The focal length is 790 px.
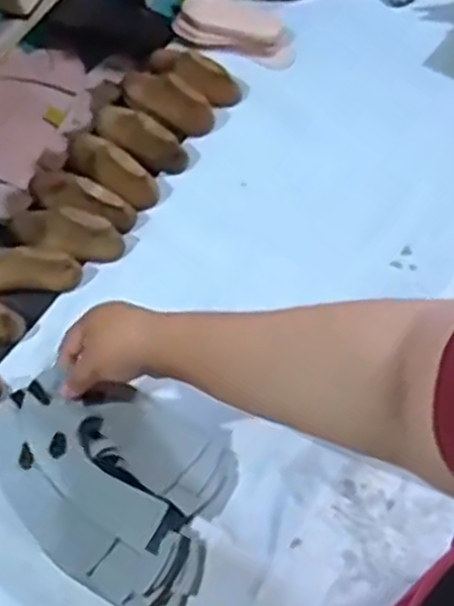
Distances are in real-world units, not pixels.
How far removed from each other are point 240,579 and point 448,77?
645 mm

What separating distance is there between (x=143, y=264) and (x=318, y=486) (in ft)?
1.10

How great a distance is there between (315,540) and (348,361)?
0.26 meters

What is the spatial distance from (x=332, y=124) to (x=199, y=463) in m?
0.47

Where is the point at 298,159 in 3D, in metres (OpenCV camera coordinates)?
(0.088, -0.173, 0.973)

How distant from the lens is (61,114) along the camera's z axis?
4.036 feet

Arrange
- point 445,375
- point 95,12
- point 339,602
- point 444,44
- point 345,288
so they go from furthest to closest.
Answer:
point 95,12 > point 444,44 > point 345,288 > point 339,602 > point 445,375

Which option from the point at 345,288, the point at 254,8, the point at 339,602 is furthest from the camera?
the point at 254,8

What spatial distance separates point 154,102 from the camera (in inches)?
38.41

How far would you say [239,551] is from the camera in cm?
71.9

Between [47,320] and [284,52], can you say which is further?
[284,52]

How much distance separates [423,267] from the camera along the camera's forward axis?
2.799ft

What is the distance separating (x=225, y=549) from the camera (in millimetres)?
721

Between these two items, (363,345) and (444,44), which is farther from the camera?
(444,44)

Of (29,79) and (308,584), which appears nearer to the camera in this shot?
(308,584)

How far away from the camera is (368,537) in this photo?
28.00 inches

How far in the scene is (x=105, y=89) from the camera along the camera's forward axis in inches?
48.71

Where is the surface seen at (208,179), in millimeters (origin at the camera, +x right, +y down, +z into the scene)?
(-21, -145, 952)

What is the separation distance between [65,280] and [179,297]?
5.07 inches

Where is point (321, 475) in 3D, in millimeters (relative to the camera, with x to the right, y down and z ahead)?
(90, 166, 744)

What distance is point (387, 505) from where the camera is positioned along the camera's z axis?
0.72m

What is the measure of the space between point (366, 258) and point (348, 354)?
35.5 centimetres

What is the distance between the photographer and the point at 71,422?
709 millimetres
